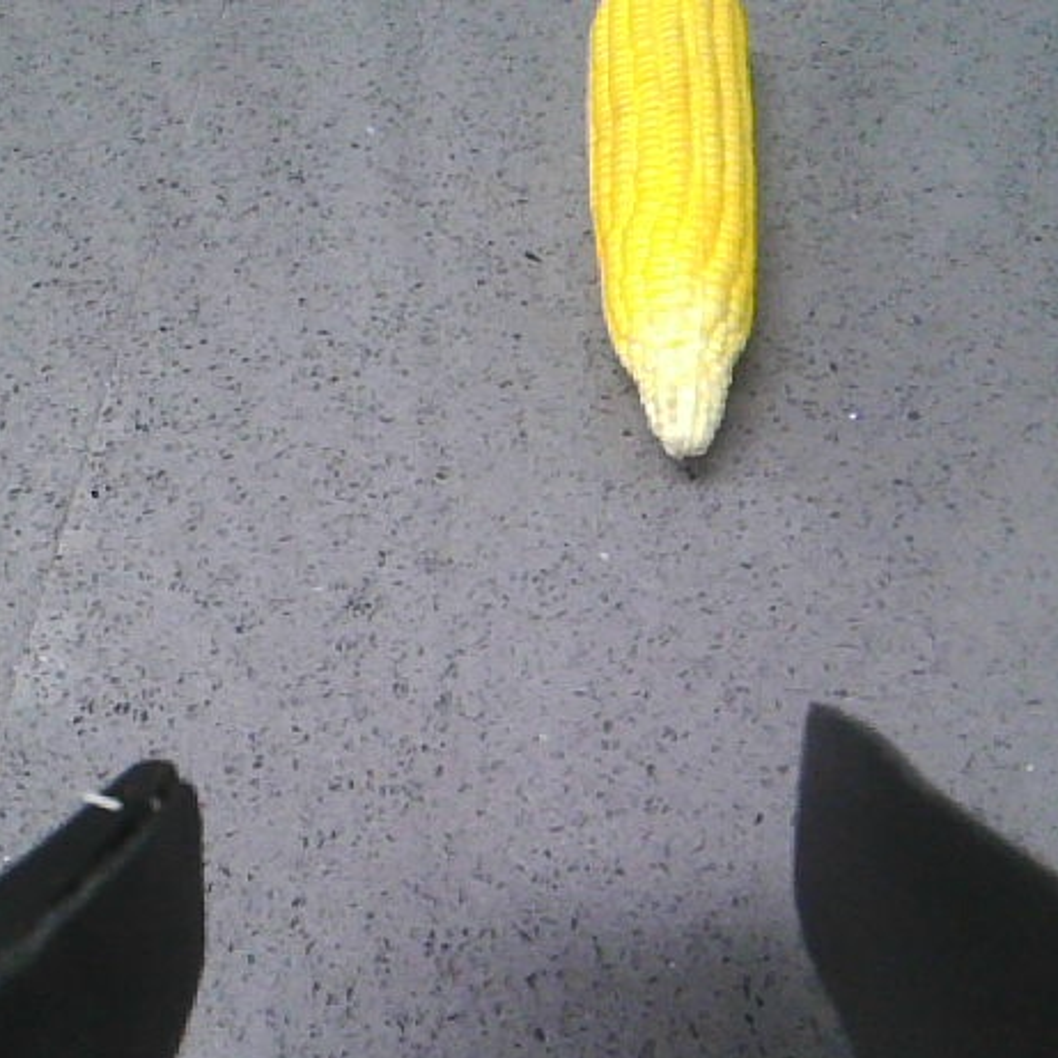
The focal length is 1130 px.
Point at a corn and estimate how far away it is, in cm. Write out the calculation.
Position in the image: (671, 198)
Edge pixels: (593, 229), (758, 229)
Size in pixels = 758 - 593 = 165 px
True size: about 4.7 cm
Distance from the camera = focal length * true size / size in pixels = 1130 * 4.7 / 165 = 32.2 cm
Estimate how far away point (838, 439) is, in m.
0.326
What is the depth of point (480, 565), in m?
0.305
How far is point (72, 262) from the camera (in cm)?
36.2
